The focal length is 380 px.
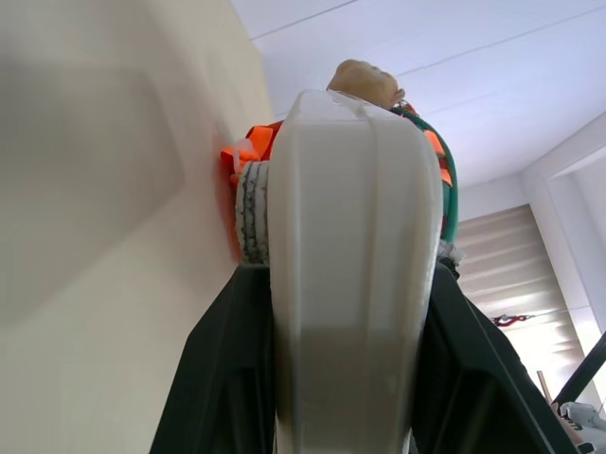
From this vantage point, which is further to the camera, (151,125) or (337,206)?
(151,125)

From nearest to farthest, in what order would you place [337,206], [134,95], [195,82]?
[337,206]
[134,95]
[195,82]

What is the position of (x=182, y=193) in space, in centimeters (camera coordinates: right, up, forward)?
(-8.2, 2.4, 25.3)

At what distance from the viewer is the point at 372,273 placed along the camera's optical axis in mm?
61

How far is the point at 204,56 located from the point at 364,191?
1.121 feet

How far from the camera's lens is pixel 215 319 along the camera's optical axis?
0.207 feet

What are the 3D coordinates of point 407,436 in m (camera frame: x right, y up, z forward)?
(0.020, -0.039, 0.069)

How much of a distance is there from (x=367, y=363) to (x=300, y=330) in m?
0.013

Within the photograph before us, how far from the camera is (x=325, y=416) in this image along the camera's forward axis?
68 mm

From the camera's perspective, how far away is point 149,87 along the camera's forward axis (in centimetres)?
24.5

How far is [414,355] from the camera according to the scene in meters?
0.064

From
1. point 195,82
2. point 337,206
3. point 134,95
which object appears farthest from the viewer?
point 195,82

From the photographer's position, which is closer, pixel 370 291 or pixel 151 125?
pixel 370 291

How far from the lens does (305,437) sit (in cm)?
7.0

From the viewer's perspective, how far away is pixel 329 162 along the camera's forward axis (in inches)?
2.37

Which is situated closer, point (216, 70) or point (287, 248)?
point (287, 248)

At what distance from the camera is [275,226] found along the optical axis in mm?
62

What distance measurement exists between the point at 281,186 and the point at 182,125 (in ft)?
0.789

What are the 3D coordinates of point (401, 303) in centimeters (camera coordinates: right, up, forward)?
(1.6, -1.2, 6.1)

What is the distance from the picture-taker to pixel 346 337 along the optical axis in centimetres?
6.2

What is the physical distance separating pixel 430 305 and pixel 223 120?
330mm
